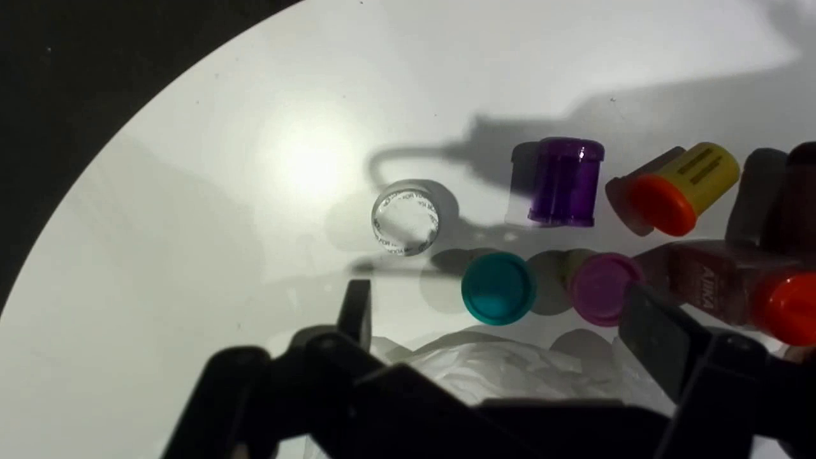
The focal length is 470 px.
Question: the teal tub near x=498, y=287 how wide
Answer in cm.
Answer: Around 4.9cm across.

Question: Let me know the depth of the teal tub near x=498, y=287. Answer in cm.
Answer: Somewhere near 32.0cm.

